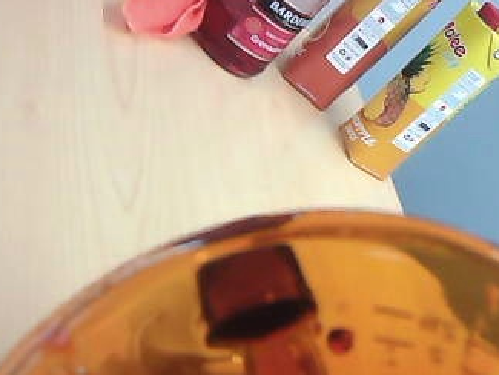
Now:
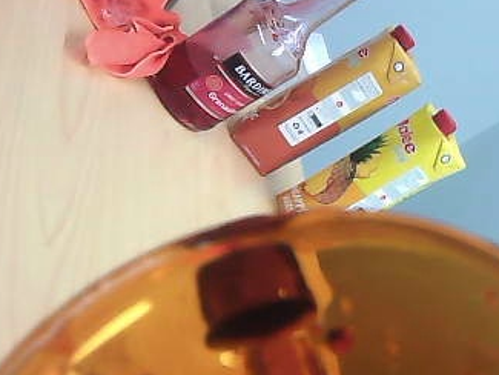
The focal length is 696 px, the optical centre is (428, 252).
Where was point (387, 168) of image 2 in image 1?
[441, 77]
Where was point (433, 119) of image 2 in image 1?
[479, 14]
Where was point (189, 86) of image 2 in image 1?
[231, 34]
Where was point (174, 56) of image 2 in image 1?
[210, 6]
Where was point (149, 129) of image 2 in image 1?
[202, 85]
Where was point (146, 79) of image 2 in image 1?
[189, 35]
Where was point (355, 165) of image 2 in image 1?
[408, 80]
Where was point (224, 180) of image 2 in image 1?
[285, 121]
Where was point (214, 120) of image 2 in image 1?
[261, 63]
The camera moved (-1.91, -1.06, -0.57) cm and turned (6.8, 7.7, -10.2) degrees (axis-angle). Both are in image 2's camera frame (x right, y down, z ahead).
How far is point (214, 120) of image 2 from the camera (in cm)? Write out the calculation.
Match in image 1: (261, 63)
Lens distortion: small
With the camera's turn undone = (261, 63) rotated by (-6.8, -7.7, 10.2) degrees = (195, 109)
Shift in x = 195 - 214 = -19 px
Pixels from centre = 195 - 428 = -233 px
Depth = (focal length · move right - pixels from centre · move ahead) / shift = (696 · (-1.91) - (-233) · (-0.57)) / (-19) = (-1329.36 - 132.81) / (-19) = -1462.17 / (-19) = 77.0 cm
